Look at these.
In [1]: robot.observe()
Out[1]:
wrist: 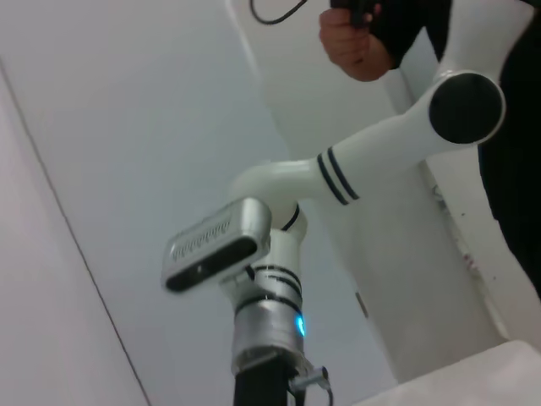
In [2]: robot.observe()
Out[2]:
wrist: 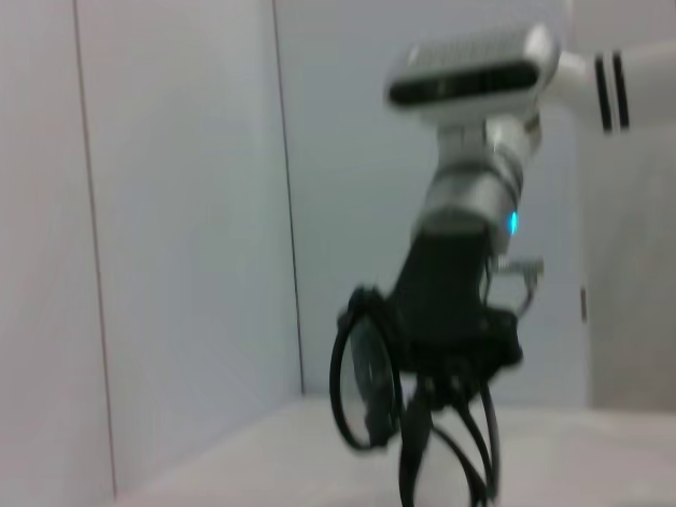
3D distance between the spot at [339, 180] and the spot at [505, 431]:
410 millimetres
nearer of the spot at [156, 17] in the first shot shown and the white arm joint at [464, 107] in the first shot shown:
the white arm joint at [464, 107] in the first shot shown
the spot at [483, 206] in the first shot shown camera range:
1777 millimetres
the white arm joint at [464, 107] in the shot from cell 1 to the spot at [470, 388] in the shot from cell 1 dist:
409 millimetres
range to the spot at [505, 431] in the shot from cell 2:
712 millimetres
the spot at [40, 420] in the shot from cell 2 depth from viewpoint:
536 millimetres
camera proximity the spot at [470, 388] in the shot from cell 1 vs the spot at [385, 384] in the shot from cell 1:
the spot at [470, 388] in the shot from cell 1
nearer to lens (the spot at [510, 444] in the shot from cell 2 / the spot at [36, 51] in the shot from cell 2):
the spot at [36, 51] in the shot from cell 2
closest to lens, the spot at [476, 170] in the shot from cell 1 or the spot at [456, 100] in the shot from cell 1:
the spot at [456, 100] in the shot from cell 1
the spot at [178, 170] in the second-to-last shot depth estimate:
851 millimetres
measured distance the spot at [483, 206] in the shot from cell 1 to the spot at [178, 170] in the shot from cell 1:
1285 millimetres
